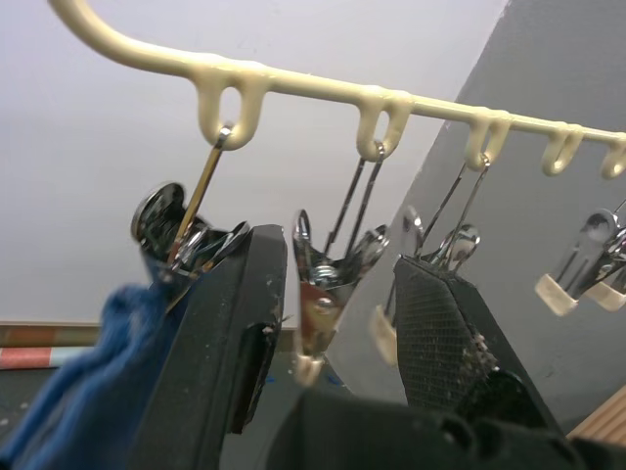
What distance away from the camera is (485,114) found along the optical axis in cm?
16.4

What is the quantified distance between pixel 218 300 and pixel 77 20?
0.101 m

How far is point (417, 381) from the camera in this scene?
0.079 metres

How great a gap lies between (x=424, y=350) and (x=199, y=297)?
47 millimetres

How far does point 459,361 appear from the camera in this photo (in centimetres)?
6.9

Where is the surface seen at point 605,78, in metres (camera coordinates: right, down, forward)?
(0.518, -0.275, 0.670)

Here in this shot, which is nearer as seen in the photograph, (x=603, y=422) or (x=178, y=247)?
(x=178, y=247)

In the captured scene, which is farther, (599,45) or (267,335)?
(599,45)

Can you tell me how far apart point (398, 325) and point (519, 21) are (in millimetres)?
916

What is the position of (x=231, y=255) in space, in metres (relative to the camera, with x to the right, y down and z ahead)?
(-0.018, 0.005, 0.086)

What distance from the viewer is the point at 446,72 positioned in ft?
2.844

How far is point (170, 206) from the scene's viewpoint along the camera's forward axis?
13.1 cm

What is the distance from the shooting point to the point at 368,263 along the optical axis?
5.08 inches

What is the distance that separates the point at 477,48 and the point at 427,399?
97.3 centimetres

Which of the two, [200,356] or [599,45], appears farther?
[599,45]

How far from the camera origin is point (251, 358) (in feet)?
0.219

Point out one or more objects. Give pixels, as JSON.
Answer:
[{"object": "clip", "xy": [323, 283]}]

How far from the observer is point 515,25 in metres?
0.787
